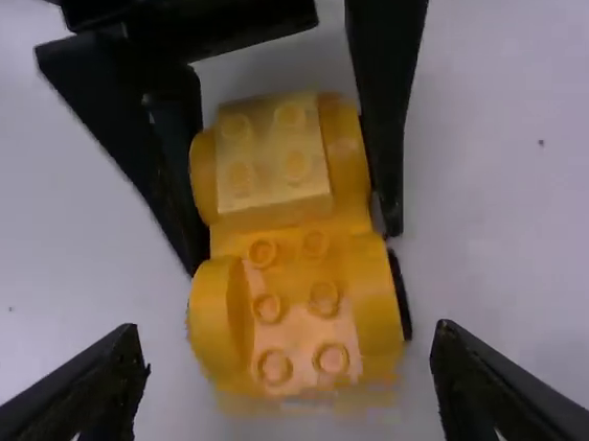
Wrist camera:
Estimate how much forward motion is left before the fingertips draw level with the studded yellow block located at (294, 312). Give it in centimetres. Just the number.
2.0
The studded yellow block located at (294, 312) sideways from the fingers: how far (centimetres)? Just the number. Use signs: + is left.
-0.2
